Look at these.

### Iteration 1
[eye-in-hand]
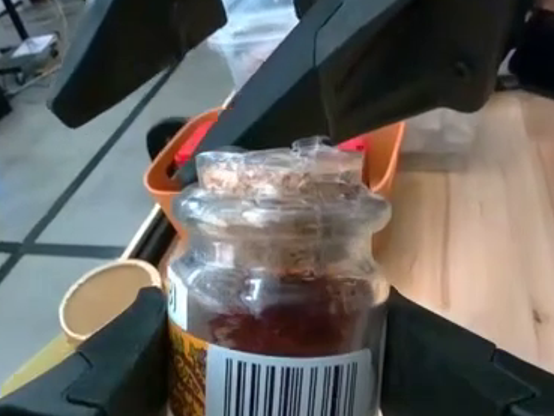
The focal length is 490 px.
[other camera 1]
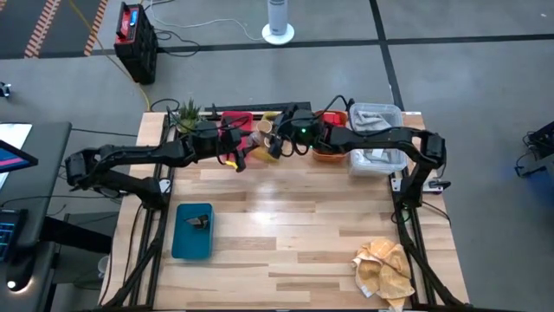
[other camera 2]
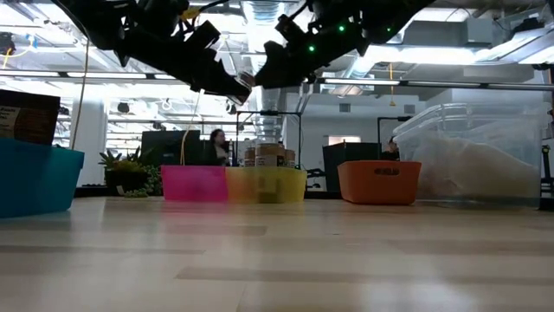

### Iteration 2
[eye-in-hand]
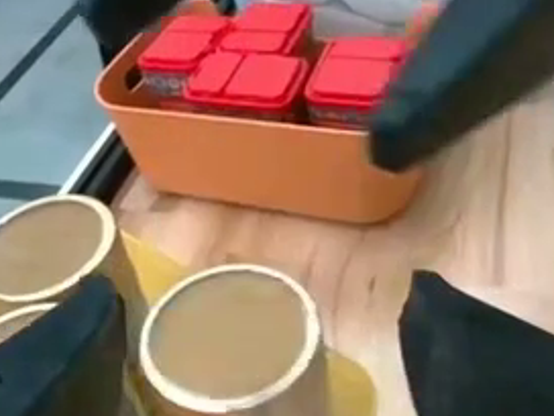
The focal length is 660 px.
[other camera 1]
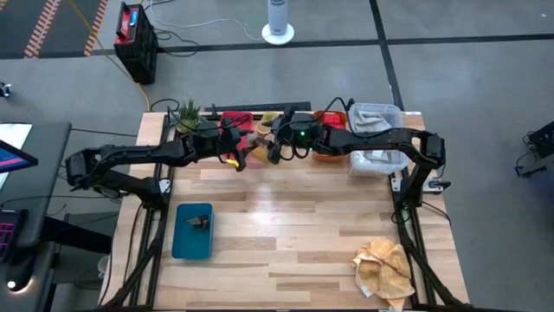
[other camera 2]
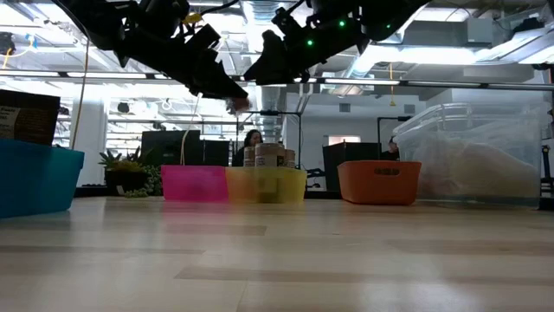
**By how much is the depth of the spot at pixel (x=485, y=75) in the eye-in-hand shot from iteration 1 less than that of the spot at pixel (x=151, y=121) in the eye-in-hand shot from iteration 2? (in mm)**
254 millimeters

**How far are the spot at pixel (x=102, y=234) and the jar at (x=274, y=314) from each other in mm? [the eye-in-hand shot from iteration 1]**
approx. 2052 millimeters

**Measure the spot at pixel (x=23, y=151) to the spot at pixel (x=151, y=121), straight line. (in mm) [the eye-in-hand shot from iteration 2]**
approx. 1830 millimeters

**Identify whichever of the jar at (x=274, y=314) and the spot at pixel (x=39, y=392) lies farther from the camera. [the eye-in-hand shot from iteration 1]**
the jar at (x=274, y=314)

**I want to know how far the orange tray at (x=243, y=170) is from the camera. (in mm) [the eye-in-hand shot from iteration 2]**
approx. 385 millimeters

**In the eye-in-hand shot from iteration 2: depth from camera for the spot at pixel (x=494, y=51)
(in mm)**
approx. 85 millimeters

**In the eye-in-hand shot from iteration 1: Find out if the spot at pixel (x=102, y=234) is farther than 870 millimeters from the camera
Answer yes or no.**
yes

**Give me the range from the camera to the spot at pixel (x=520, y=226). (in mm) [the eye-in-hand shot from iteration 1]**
approx. 413 millimeters

